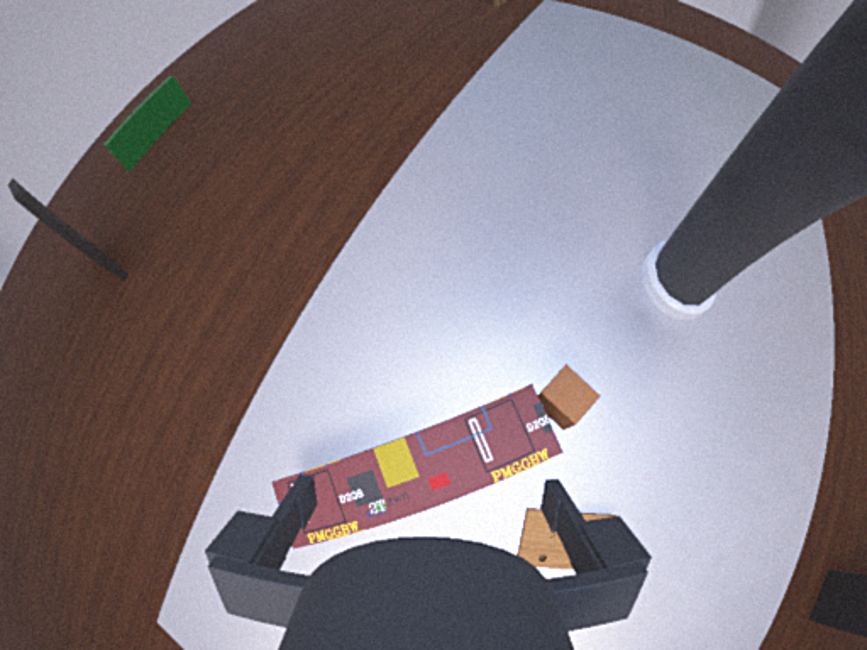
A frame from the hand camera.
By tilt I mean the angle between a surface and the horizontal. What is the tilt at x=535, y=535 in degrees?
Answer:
0°
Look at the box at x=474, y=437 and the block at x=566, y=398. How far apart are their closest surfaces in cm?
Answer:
0.5cm
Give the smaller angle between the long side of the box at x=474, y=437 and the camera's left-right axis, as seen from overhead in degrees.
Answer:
21°
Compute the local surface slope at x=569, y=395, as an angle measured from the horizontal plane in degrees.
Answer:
0°
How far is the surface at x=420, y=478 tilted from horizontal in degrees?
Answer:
0°
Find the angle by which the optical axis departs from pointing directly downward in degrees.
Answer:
22°
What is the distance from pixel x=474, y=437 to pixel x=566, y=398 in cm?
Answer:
7.8cm
